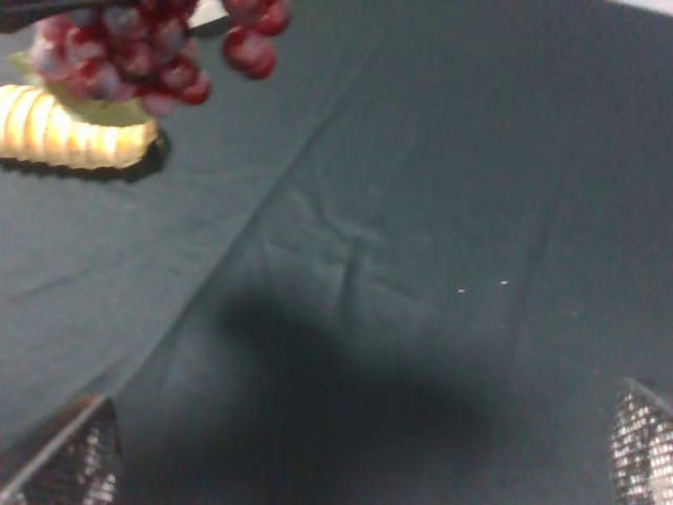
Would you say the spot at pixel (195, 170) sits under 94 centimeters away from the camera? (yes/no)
Yes
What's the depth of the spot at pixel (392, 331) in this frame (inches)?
16.5 inches
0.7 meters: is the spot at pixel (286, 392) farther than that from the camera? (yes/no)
No
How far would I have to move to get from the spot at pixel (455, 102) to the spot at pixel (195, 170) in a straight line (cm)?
22.2 centimeters
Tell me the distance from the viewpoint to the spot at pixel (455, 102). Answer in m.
0.538 meters
